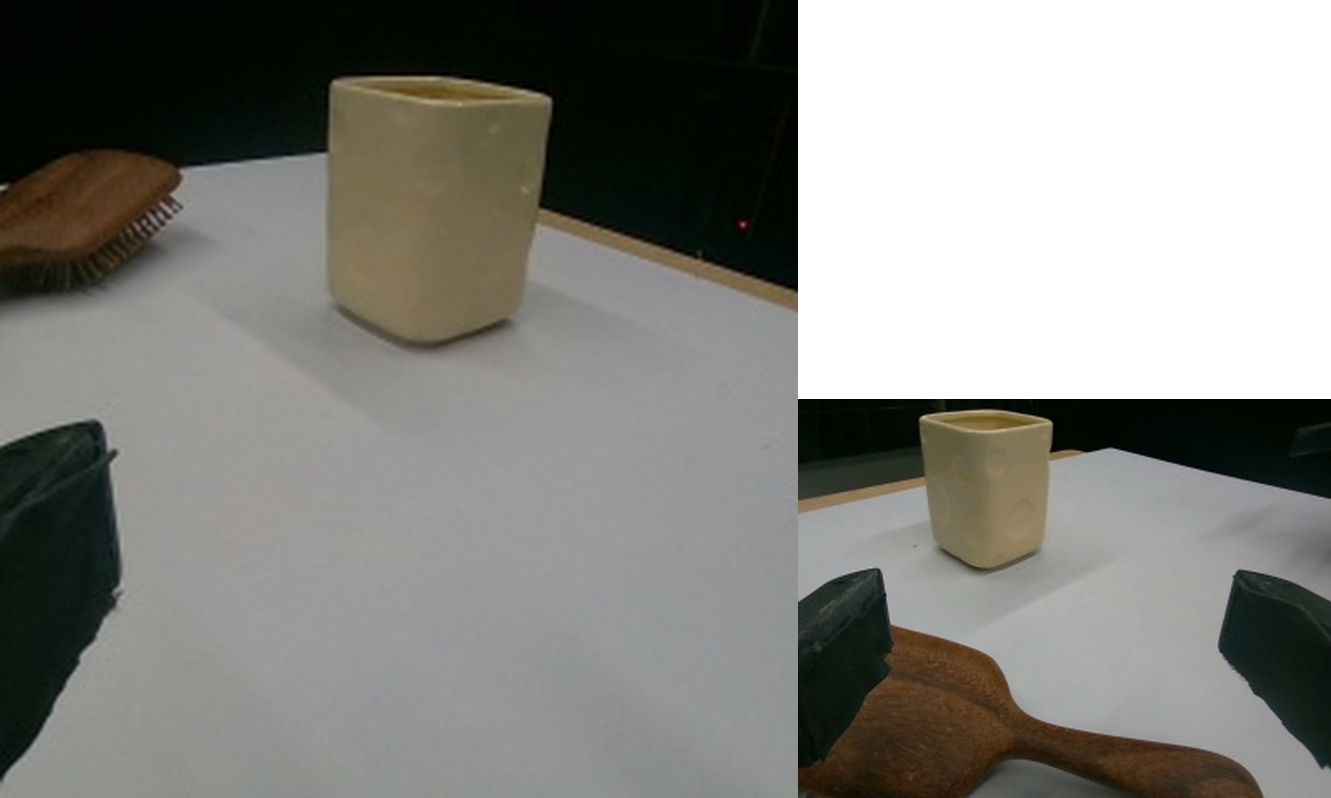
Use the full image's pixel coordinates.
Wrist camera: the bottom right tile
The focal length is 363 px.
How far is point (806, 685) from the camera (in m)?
0.06
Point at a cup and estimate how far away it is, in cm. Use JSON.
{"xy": [985, 486], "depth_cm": 25.4}
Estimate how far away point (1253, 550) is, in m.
0.36
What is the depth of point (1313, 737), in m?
0.07
